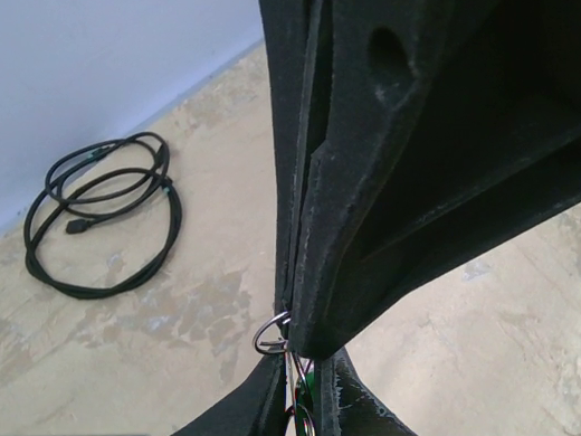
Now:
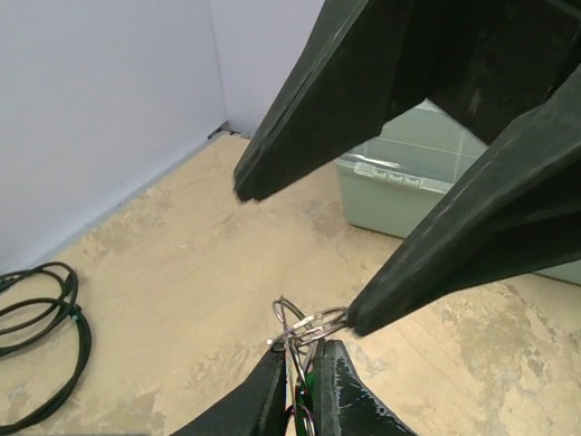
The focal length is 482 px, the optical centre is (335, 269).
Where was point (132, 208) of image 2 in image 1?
[224, 80]
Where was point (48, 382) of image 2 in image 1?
[142, 251]
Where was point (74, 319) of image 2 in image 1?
[165, 191]
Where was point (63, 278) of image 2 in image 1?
[155, 150]
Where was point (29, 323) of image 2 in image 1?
[124, 192]
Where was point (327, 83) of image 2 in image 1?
moved
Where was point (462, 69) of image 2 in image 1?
moved
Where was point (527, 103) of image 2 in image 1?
moved
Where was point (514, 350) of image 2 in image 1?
out of view
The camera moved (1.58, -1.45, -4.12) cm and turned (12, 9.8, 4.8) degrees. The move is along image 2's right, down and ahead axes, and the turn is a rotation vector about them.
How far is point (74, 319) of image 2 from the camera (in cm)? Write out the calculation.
Same point in image 1: (165, 191)
Lens distortion: small
Without the rotation = (165, 191) rotated by (-12, -9.8, -4.8) degrees = (65, 310)
Shift in x = 65 - 74 = -9 px, too small to triangulate
Estimated depth: about 54.7 cm
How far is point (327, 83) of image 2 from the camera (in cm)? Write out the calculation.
Same point in image 1: it moved, so can't triangulate
Estimated depth: about 12.4 cm
